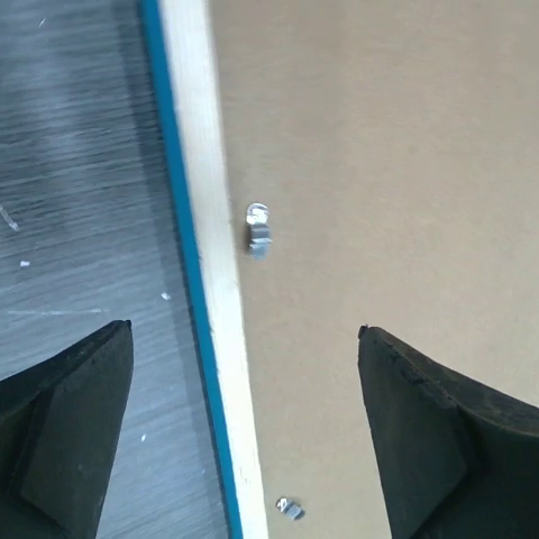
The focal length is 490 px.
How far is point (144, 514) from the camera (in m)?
0.246
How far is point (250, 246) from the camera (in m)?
0.207
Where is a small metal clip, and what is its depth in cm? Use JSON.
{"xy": [257, 212], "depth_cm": 20.3}
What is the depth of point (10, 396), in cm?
8.6
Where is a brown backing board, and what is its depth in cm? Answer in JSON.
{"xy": [439, 131], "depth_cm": 23.2}
